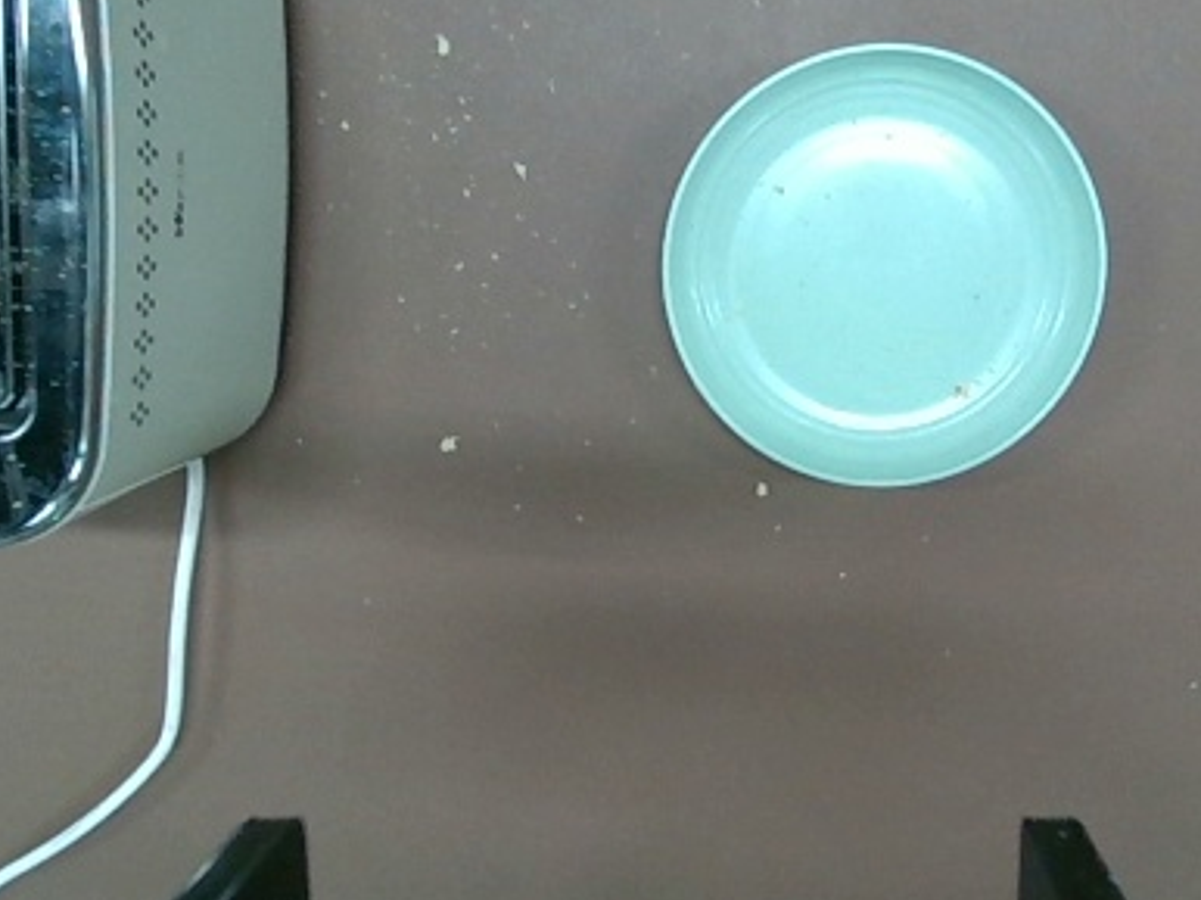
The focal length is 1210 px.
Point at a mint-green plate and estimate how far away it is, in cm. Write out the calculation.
Pixel: (882, 232)
Edge pixels: (728, 423), (1040, 110)
Span in pixels = √((1040 - 728)² + (423 - 110)²) = 442 px
True span ≈ 19.9 cm
Depth = focal length · true span / span in pixels = 1210 · 19.9 / 442 = 54.5 cm
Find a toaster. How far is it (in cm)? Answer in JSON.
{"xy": [129, 1], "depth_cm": 39.8}
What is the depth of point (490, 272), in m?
0.57
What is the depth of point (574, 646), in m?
0.60
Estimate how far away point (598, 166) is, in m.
0.56
